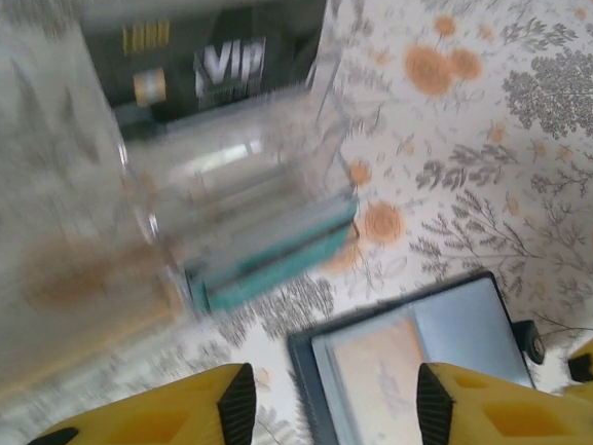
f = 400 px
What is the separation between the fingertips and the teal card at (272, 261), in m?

0.113m

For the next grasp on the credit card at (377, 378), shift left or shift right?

right

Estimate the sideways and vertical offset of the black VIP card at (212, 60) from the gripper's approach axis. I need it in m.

left: 0.046m; up: 0.066m

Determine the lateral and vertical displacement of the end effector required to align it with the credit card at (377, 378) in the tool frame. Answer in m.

right: 0.027m; down: 0.107m

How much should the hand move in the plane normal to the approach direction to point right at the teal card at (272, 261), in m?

left: 0.030m; down: 0.028m

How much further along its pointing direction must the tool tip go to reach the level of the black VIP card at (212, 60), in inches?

3.8in

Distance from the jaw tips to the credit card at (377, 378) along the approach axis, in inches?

4.1in

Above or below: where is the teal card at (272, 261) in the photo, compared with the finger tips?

above

